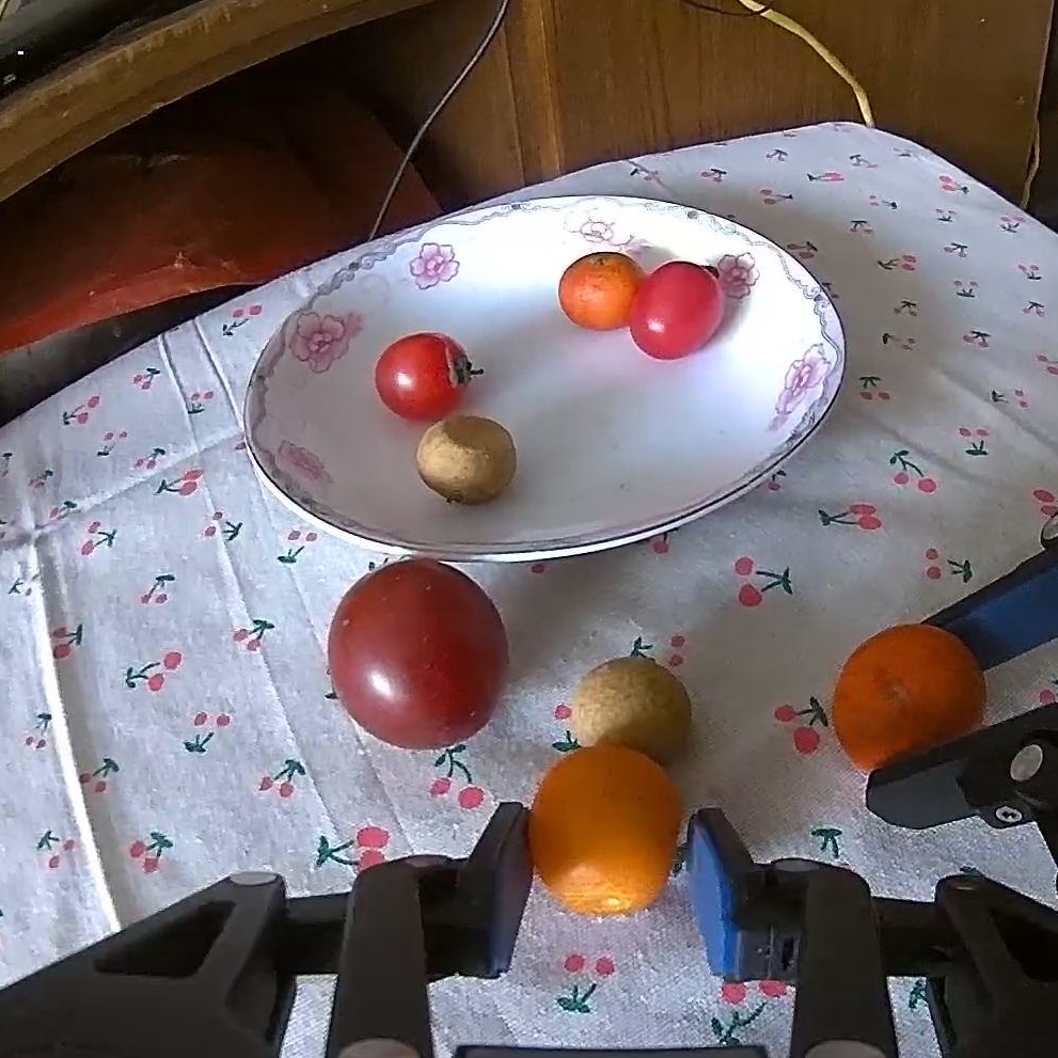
To make the brown round fruit @ 630,708's bounding box enclose the big dark red tomato @ 417,652 as well, do you extend it on the right or left side?
Answer: left
Would a hand coming straight in from the right edge of the frame pass the brown round fruit @ 630,708's horizontal position before reaching the big dark red tomato @ 417,652's?
Answer: yes
